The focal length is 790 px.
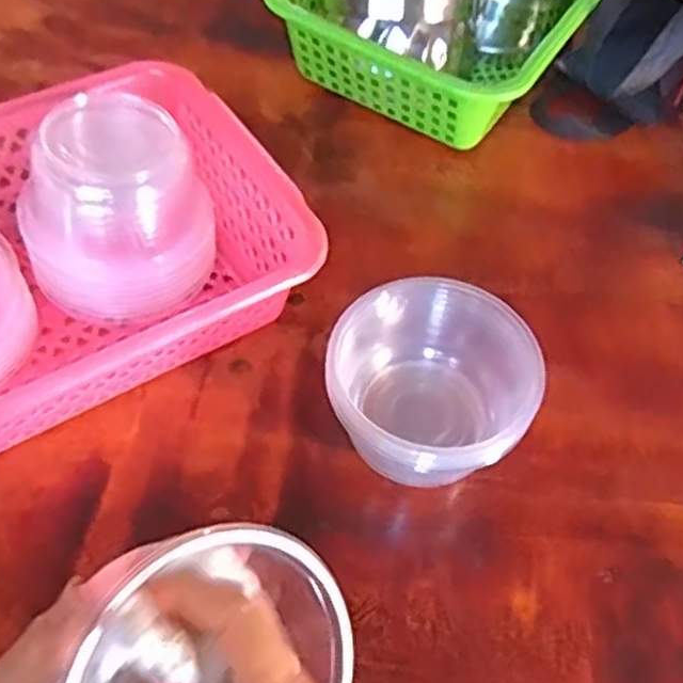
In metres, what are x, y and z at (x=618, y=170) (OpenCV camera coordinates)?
(0.223, -0.138, 0.634)

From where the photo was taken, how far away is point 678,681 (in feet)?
1.324

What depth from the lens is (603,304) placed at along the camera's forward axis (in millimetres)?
548

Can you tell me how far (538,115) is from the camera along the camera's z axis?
0.664m

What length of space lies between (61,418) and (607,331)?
0.356 m

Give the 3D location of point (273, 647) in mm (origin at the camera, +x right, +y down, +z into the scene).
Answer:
(-21, 96, 245)

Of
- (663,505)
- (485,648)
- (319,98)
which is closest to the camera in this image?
(485,648)

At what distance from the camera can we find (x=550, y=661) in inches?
15.93

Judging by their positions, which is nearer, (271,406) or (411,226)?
(271,406)

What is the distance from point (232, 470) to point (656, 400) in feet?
0.913

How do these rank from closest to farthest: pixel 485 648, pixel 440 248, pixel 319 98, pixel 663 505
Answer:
pixel 485 648 → pixel 663 505 → pixel 440 248 → pixel 319 98

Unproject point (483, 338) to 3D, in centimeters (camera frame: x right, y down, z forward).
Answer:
(7.7, -0.1, 42.3)

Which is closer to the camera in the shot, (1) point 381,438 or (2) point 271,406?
(1) point 381,438

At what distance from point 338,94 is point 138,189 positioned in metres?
0.258

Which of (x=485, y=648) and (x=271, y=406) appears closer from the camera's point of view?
(x=485, y=648)

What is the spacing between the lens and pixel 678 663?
0.409m

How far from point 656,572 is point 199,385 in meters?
0.293

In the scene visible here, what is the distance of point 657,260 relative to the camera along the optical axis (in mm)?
576

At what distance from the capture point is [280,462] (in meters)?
0.467

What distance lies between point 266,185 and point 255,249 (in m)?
0.044

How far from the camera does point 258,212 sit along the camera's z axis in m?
0.510

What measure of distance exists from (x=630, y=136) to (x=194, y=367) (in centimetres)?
41.5

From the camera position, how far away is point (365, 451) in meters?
0.439
